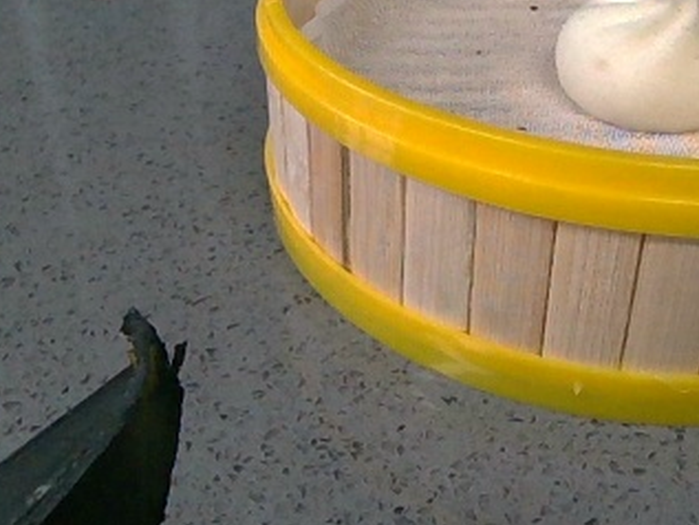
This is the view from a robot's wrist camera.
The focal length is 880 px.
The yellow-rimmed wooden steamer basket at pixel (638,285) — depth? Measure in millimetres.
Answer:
176 millimetres
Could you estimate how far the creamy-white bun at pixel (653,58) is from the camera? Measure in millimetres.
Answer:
238 millimetres
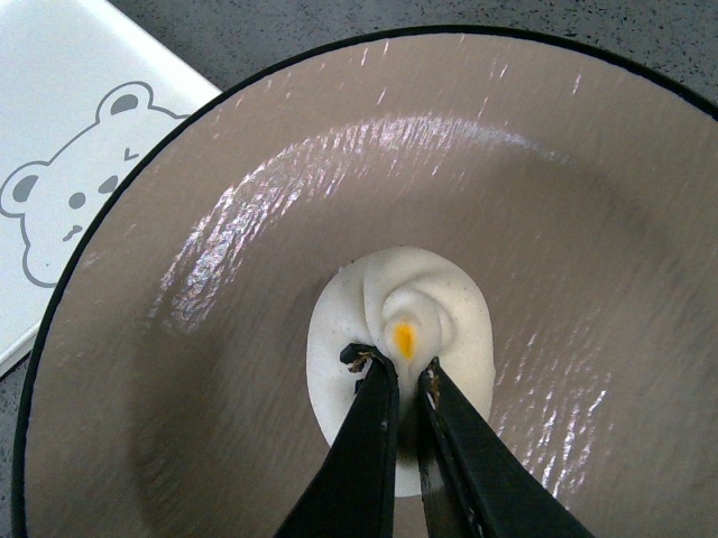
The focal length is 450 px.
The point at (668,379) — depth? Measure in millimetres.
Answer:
115 millimetres
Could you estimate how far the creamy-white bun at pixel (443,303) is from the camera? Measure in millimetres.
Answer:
99 millimetres
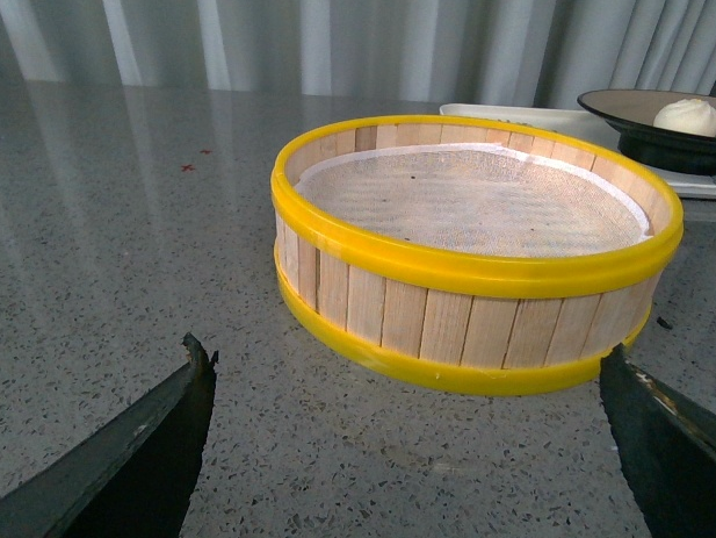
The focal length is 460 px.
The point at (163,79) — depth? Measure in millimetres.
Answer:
727 millimetres
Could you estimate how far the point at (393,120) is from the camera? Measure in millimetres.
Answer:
346 millimetres
